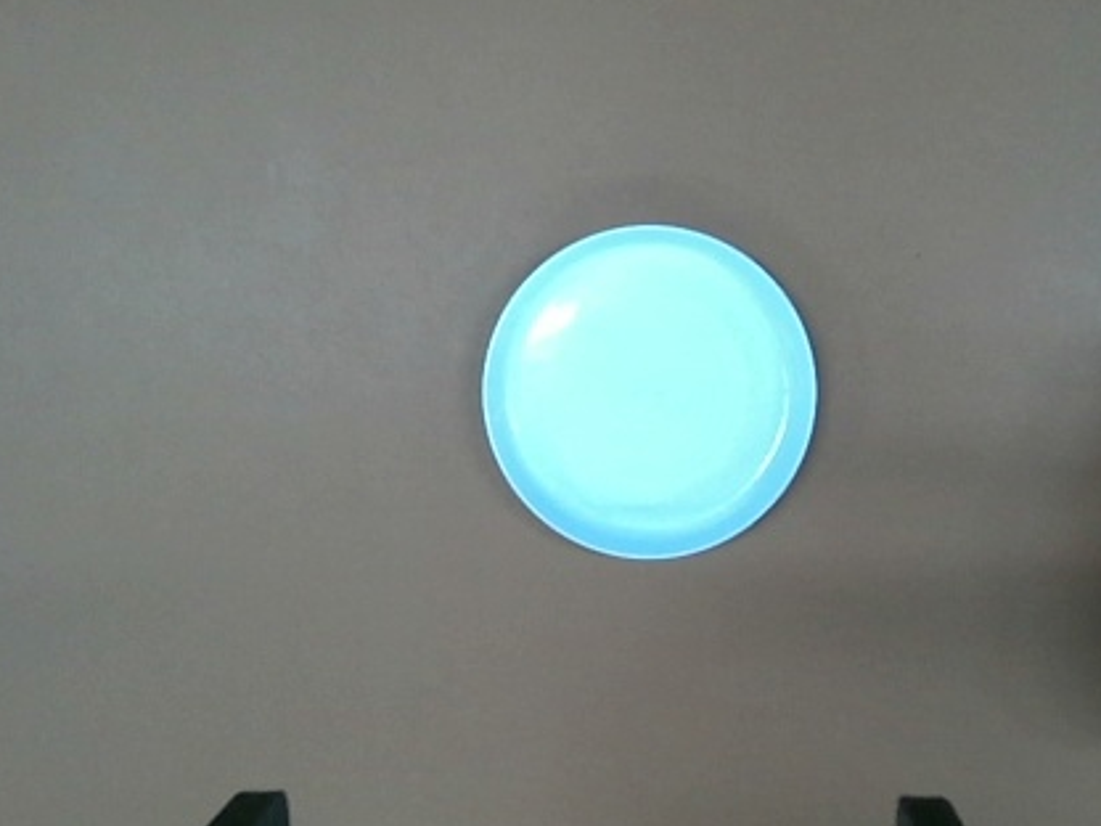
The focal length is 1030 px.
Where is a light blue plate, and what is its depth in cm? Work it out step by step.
Location: (652, 387)
Opposite edges: (485, 391), (816, 391)
Apparent size = 816 − 485 = 331 px
Actual size ≈ 18.6 cm
Distance from the camera = focal length × actual size ÷ apparent size = 1030 × 18.6 ÷ 331 = 57.9 cm
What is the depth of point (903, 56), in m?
0.572
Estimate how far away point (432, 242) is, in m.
0.583
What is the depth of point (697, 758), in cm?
61.6
